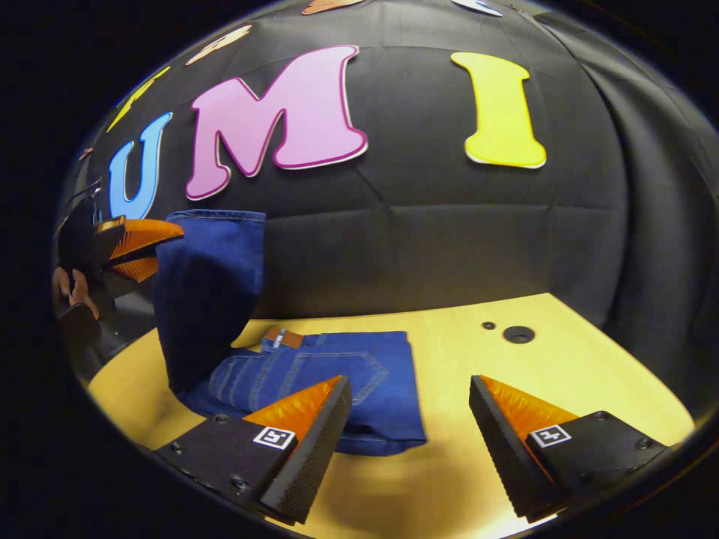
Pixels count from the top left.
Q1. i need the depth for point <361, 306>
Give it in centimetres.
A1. 45.1 centimetres

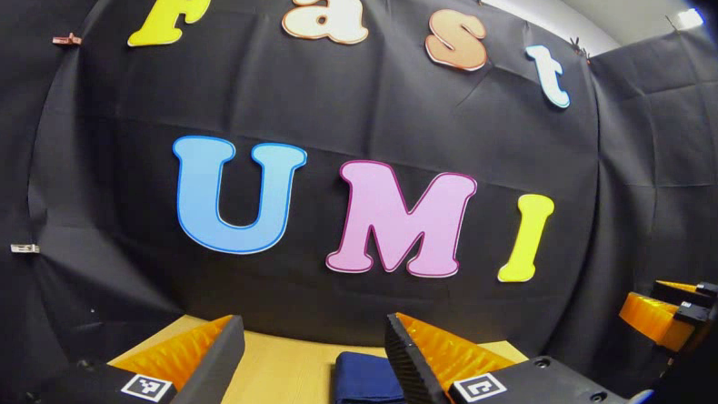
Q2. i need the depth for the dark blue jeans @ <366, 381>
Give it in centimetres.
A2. 55.9 centimetres

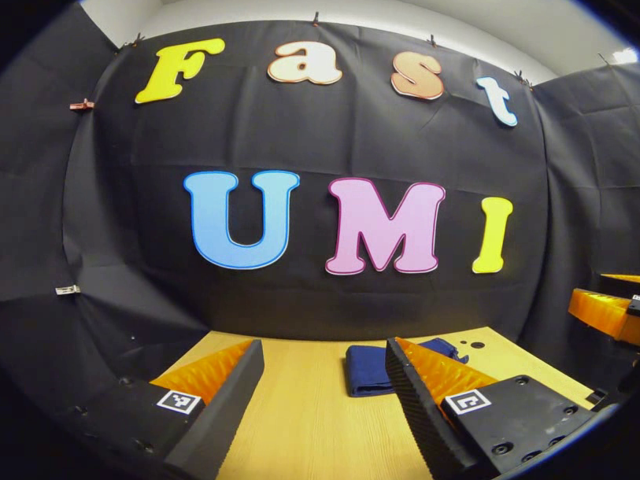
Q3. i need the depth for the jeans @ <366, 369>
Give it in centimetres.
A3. 59.7 centimetres

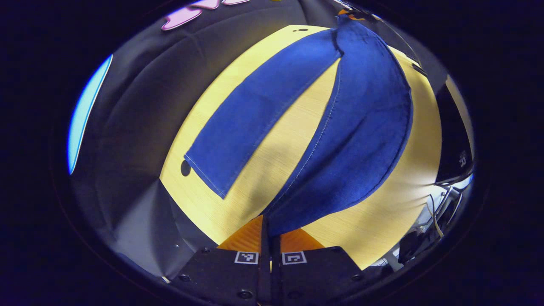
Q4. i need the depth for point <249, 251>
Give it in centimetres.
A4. 6.7 centimetres

